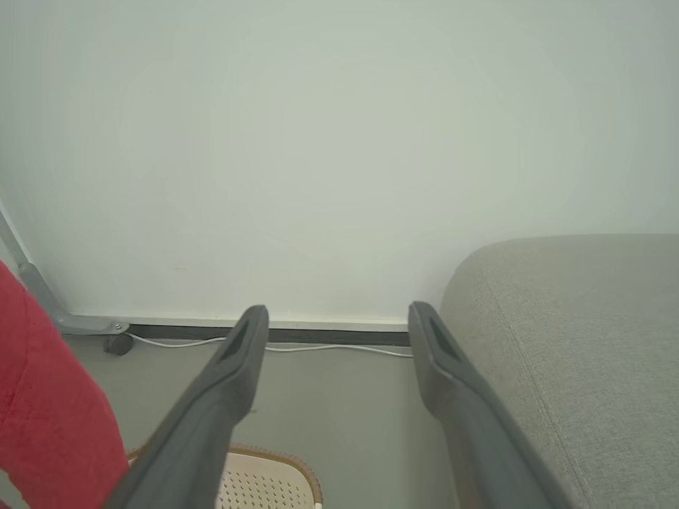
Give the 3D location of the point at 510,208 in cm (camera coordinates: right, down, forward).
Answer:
(31.3, -8.4, 65.7)

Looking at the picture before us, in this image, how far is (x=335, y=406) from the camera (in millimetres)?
680

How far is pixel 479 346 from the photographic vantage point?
1.267 ft

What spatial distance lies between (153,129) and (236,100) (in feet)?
0.572

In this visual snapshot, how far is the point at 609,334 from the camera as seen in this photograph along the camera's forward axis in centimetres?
30.4

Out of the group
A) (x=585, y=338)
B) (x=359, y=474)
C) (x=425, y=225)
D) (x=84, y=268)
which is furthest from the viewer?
(x=84, y=268)

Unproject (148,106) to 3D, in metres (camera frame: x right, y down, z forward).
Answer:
(-0.345, -0.267, 0.634)

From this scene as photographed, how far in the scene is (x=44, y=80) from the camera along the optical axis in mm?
627

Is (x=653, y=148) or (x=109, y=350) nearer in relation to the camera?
(x=653, y=148)

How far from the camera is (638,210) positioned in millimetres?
632

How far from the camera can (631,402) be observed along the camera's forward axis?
0.243 m

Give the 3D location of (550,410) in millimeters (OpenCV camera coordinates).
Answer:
(166, 123, 267)

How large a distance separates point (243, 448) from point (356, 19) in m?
0.633

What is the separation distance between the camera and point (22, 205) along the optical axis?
2.470 feet

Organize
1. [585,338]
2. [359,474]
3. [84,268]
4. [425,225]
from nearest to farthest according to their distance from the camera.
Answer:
[585,338], [359,474], [425,225], [84,268]

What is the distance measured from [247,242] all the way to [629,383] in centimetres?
66.0

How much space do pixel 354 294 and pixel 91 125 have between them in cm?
61.7

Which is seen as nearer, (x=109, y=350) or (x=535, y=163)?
(x=535, y=163)

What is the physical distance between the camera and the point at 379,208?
0.684m

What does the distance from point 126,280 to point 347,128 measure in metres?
0.640

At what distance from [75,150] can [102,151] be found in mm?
60

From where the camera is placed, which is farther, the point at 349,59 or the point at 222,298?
the point at 222,298

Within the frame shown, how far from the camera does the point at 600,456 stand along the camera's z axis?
222 millimetres
